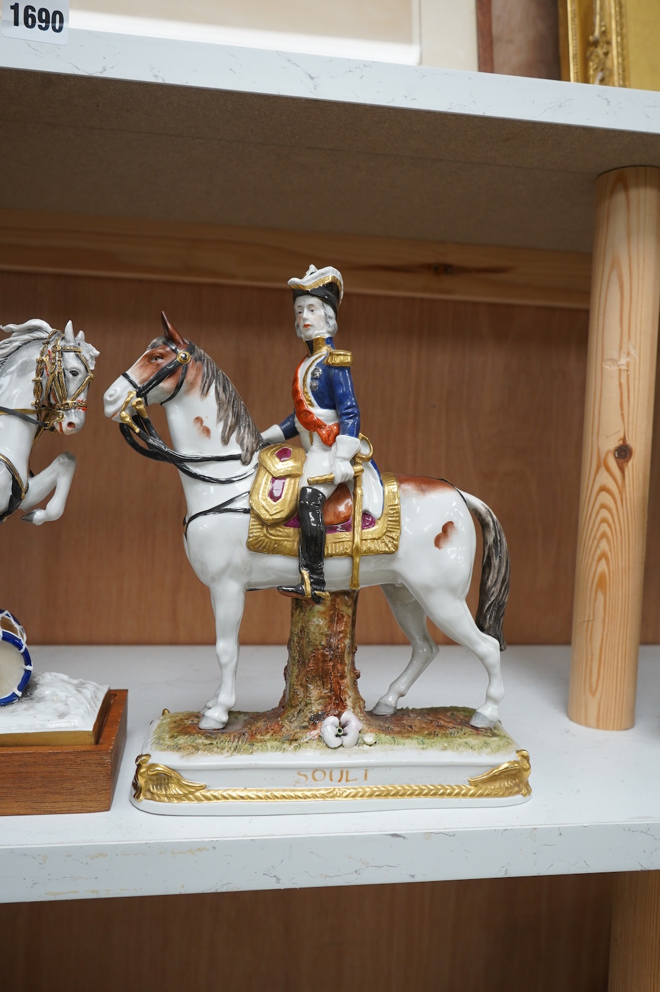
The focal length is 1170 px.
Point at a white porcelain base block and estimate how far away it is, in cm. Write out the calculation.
Location: (325, 781)
Edges: (134, 783), (524, 777)
Span in the image = √((524 − 134)² + (783 − 777)²) = 390 px
Actual span ≈ 19.4 cm
Distance from the camera = focal length × actual span ÷ span in the image = 1170 × 19.4 ÷ 390 = 58.2 cm
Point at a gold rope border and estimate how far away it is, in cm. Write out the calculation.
Location: (195, 791)
Edges: (136, 789), (529, 785)
Span in the image = √((529 − 136)² + (789 − 785)²) = 393 px
Actual span ≈ 19.4 cm
Distance from the camera = focal length × actual span ÷ span in the image = 1170 × 19.4 ÷ 393 = 57.8 cm
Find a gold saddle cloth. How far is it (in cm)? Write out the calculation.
Location: (285, 511)
Edges: (251, 493), (400, 535)
Span in the image = √((400 − 251)² + (535 − 493)²) = 155 px
Actual span ≈ 7.9 cm
Distance from the camera = focal length × actual span ÷ span in the image = 1170 × 7.9 ÷ 155 = 59.6 cm
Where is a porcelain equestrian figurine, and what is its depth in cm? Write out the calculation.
Location: (230, 519)
Edges: (115, 384), (500, 646)
Span in the image = √((500 − 115)² + (646 − 384)²) = 466 px
Actual span ≈ 24.1 cm
Distance from the camera = focal length × actual span ÷ span in the image = 1170 × 24.1 ÷ 466 = 60.5 cm
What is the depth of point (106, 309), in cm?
81.2
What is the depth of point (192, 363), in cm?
59.5
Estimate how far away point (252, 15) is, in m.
0.680
